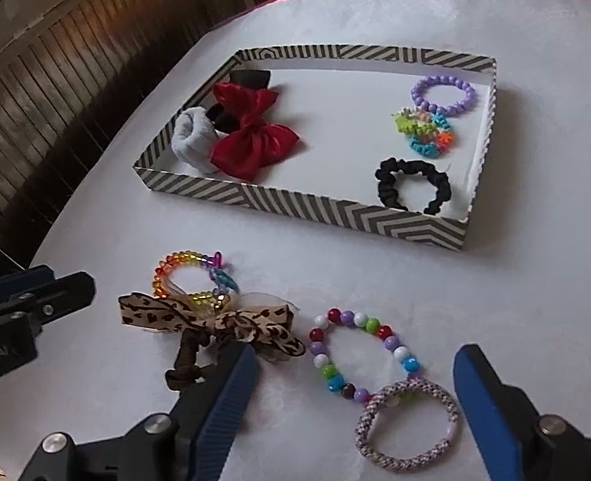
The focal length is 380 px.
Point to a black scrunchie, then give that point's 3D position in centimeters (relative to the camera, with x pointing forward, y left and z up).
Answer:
(415,185), at (29.3, -9.7, 4.5)

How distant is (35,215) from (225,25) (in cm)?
44.0

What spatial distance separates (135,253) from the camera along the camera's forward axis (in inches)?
13.62

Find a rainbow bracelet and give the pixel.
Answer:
[185, 262]

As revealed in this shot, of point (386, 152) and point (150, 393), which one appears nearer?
point (150, 393)

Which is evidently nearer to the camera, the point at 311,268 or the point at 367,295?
the point at 367,295

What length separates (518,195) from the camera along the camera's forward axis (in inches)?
10.32

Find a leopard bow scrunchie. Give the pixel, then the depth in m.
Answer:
(208,322), 0.254 m

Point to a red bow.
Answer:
(252,139)

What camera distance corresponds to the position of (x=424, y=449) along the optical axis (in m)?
0.186

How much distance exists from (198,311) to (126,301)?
0.181 ft

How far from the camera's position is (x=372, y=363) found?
225 millimetres

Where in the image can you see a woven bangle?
[409,425]

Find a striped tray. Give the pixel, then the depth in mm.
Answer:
[307,204], 281 mm

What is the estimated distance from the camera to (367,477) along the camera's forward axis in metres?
0.187

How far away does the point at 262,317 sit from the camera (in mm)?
238

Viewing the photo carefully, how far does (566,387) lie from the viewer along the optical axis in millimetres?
175

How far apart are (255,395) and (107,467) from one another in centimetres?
17.8

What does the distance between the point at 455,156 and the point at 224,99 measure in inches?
8.87

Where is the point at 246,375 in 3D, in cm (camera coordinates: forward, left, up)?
(10.8, 1.6, -4.0)

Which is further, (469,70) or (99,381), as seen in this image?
(469,70)

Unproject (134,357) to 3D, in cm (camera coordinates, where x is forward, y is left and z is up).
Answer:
(28.1, 13.5, -9.3)

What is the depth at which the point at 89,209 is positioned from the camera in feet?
1.361
